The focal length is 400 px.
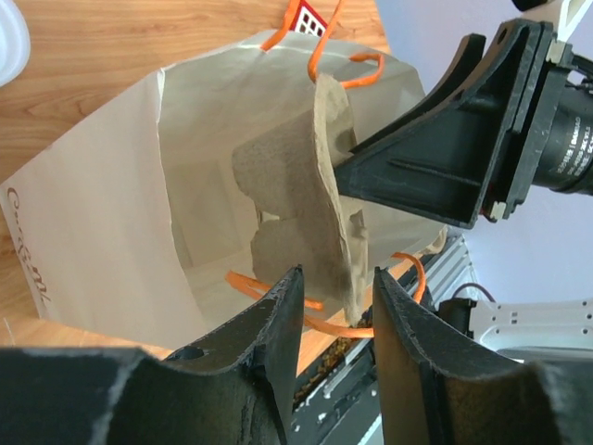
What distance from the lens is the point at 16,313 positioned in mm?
341

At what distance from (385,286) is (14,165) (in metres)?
0.36

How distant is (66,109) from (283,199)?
0.31 m

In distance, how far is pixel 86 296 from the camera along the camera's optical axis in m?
0.27

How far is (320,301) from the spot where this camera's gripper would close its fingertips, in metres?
0.02

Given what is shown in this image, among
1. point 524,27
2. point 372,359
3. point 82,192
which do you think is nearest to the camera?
point 524,27

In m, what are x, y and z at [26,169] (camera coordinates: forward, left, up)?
(0.286, 0.178, 0.035)

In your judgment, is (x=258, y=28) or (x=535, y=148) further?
(x=258, y=28)

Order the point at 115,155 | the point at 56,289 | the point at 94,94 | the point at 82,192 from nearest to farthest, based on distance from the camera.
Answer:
1. the point at 115,155
2. the point at 82,192
3. the point at 56,289
4. the point at 94,94

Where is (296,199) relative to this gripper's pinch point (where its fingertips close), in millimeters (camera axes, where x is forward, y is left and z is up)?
(16, 15, 28)

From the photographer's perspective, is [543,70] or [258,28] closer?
[543,70]

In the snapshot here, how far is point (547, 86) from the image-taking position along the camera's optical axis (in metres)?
0.17

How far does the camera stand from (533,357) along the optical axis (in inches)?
19.39

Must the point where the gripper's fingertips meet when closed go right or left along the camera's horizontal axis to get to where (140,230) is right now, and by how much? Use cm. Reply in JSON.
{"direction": "left", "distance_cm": 9.2}

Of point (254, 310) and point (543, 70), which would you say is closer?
point (254, 310)

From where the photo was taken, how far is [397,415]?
7.8cm

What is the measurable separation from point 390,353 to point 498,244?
85.3 centimetres

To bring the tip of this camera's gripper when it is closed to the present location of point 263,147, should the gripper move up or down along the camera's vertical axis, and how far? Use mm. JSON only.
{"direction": "up", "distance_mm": 50}

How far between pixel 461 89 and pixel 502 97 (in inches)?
0.74

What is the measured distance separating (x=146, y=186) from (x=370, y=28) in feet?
2.23

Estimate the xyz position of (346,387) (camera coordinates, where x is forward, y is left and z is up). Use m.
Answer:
(0.570, -0.072, -0.238)

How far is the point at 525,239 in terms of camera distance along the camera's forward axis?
78.7cm

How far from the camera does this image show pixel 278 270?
17.7cm

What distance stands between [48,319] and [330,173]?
0.30 m

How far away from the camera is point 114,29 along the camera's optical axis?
16.70 inches

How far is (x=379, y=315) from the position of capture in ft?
0.36

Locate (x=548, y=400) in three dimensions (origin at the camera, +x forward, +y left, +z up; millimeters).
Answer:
(30, -20, -14)
